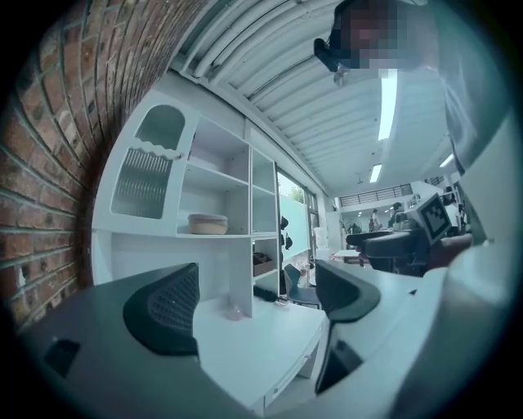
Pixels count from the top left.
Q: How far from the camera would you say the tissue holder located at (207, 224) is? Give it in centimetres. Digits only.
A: 56.2
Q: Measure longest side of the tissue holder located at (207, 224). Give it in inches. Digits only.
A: 7.9
